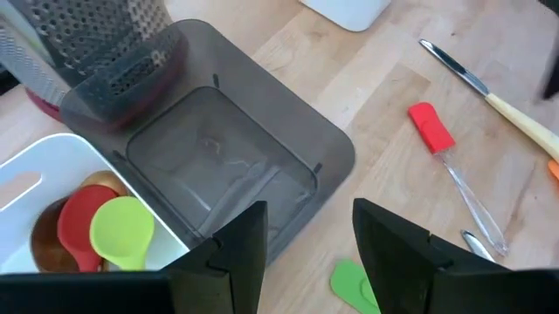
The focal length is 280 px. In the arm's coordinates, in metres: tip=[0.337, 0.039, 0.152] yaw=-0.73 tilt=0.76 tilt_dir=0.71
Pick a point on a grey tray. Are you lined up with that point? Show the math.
Grey tray: pixel (228, 166)
Spot straight below the gripper: (272, 250)
Offset right in the image ≈ -0.043 m
Offset up in the image ≈ 0.078 m
Image right, in the arm's axes = (cos(yaw), sin(yaw)) = (cos(-0.73), sin(-0.73)) = (0.745, -0.667)
Image up, in the arm's axes = (-sin(yaw), cos(yaw)) = (0.667, 0.745)
Move = offset right × image right + offset up × image up = -0.043 × (0.745, -0.667) + 0.078 × (0.667, 0.745) = (0.020, 0.087) m
Goal = tip + move = (0.337, 0.039) + (0.020, 0.087) = (0.357, 0.126) m
Length of the move = √(0.020² + 0.087²) = 0.089 m
Lined up (within 0.02 m)? 0.089 ≥ 0.02, so no
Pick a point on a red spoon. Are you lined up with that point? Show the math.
Red spoon: pixel (83, 221)
Spot straight below the gripper: (272, 250)
Offset right in the image ≈ -0.149 m
Offset up in the image ≈ 0.016 m
Image right, in the arm's axes = (cos(yaw), sin(yaw)) = (cos(-0.73), sin(-0.73)) = (0.745, -0.667)
Image up, in the arm's axes = (-sin(yaw), cos(yaw)) = (0.667, 0.745)
Move = offset right × image right + offset up × image up = -0.149 × (0.745, -0.667) + 0.016 × (0.667, 0.745) = (-0.100, 0.111) m
Goal = tip + move = (0.337, 0.039) + (-0.100, 0.111) = (0.237, 0.150) m
Length of the move = √((-0.100)² + 0.111²) = 0.149 m
Lined up (within 0.02 m)? 0.149 ≥ 0.02, so no
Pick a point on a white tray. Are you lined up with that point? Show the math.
White tray: pixel (22, 187)
Spot straight below the gripper: (272, 250)
Offset right in the image ≈ -0.183 m
Offset up in the image ≈ 0.036 m
Image right, in the arm's axes = (cos(yaw), sin(yaw)) = (cos(-0.73), sin(-0.73)) = (0.745, -0.667)
Image up, in the arm's axes = (-sin(yaw), cos(yaw)) = (0.667, 0.745)
Move = offset right × image right + offset up × image up = -0.183 × (0.745, -0.667) + 0.036 × (0.667, 0.745) = (-0.112, 0.149) m
Goal = tip + move = (0.337, 0.039) + (-0.112, 0.149) = (0.225, 0.188) m
Length of the move = √((-0.112)² + 0.149²) = 0.186 m
Lined up (within 0.02 m)? 0.186 ≥ 0.02, so no
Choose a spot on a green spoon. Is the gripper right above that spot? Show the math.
Green spoon: pixel (123, 230)
Spot straight below the gripper: (272, 250)
Offset right in the image ≈ -0.108 m
Offset up in the image ≈ 0.007 m
Image right, in the arm's axes = (cos(yaw), sin(yaw)) = (cos(-0.73), sin(-0.73)) = (0.745, -0.667)
Image up, in the arm's axes = (-sin(yaw), cos(yaw)) = (0.667, 0.745)
Move = offset right × image right + offset up × image up = -0.108 × (0.745, -0.667) + 0.007 × (0.667, 0.745) = (-0.076, 0.077) m
Goal = tip + move = (0.337, 0.039) + (-0.076, 0.077) = (0.261, 0.116) m
Length of the move = √((-0.076)² + 0.077²) = 0.108 m
Lined up (within 0.02 m)? 0.108 ≥ 0.02, so no
